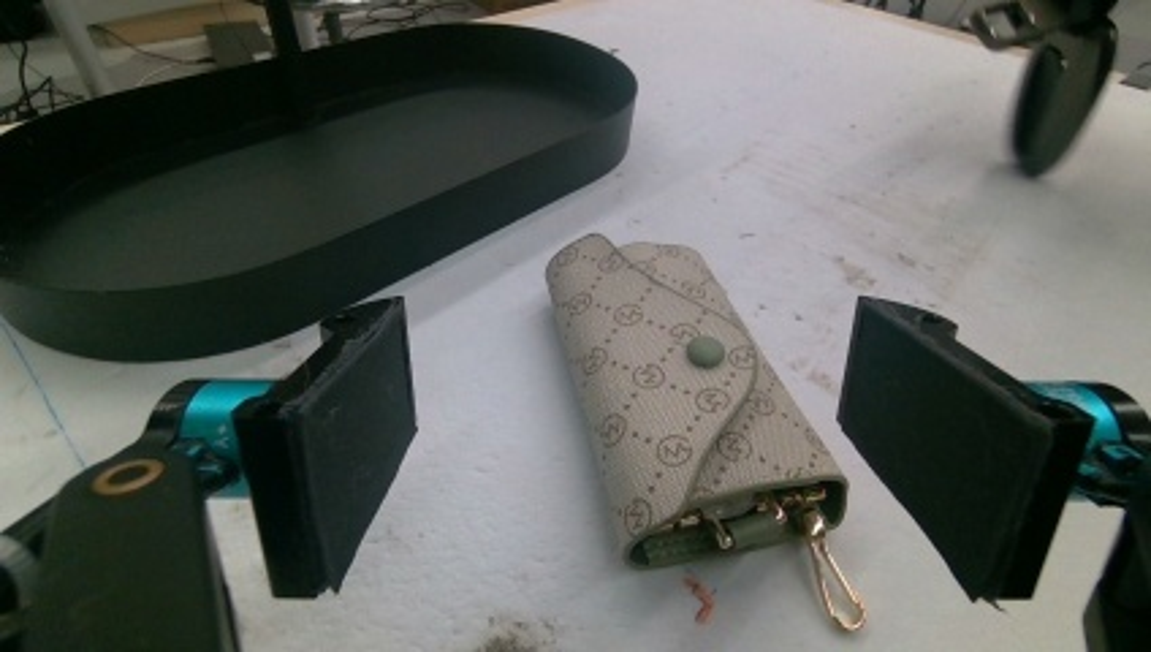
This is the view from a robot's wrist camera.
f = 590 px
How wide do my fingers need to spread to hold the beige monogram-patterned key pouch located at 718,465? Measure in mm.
54 mm wide.
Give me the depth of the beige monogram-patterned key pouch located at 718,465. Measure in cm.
The camera is 14.1 cm from the beige monogram-patterned key pouch located at 718,465.
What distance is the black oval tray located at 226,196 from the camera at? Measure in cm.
I'd estimate 25.5 cm.
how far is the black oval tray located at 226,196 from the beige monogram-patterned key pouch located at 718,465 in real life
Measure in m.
I'd say 0.236 m.
